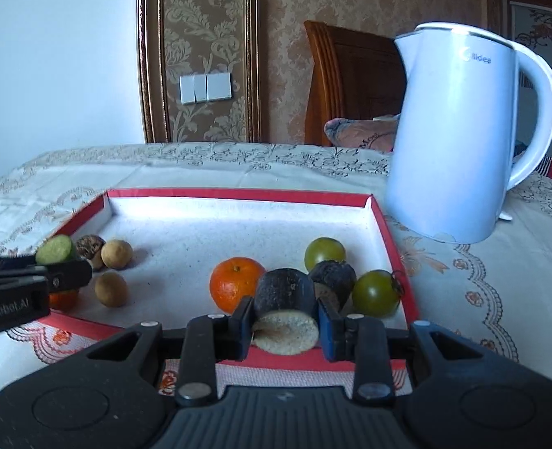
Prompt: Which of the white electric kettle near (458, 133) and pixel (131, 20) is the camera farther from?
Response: That would be pixel (131, 20).

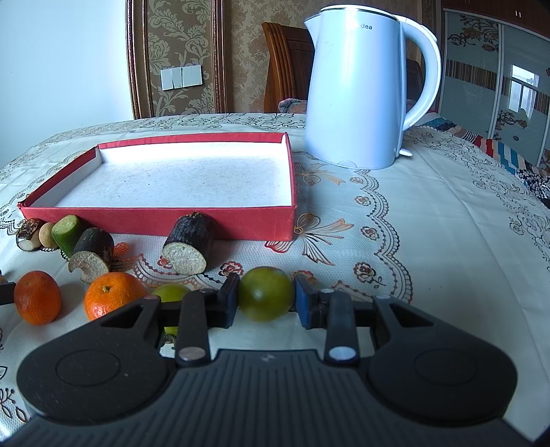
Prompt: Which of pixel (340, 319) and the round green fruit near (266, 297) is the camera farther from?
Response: That would be the round green fruit near (266, 297).

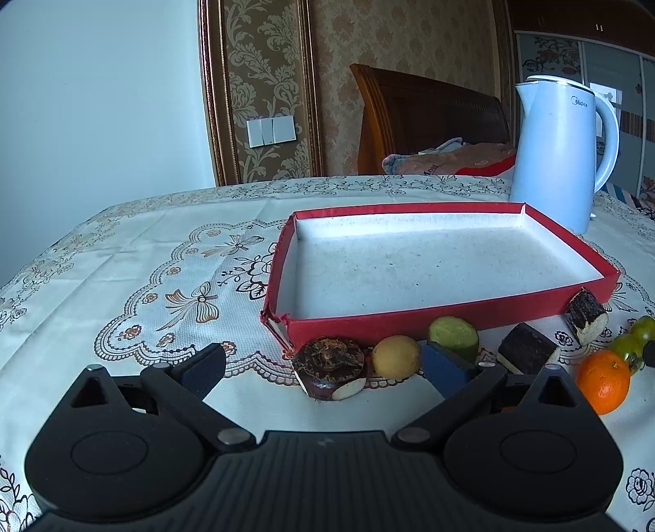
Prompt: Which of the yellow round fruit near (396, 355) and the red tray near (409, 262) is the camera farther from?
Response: That would be the red tray.

